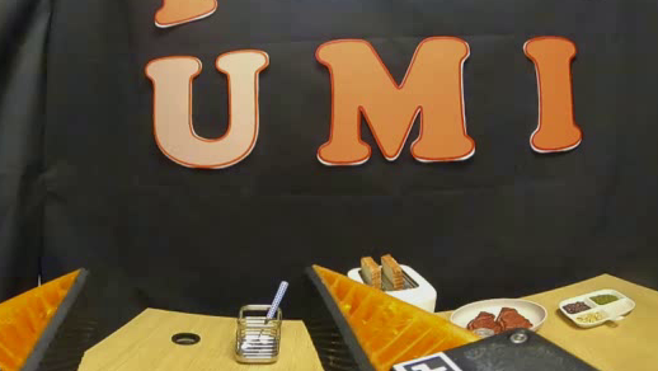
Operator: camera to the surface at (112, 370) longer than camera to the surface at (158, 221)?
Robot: No
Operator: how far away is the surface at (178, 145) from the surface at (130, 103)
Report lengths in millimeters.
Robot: 186 millimeters
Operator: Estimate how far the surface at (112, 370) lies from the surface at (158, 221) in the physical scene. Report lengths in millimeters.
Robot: 464 millimeters
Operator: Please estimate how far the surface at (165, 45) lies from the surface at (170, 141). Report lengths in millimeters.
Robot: 285 millimeters
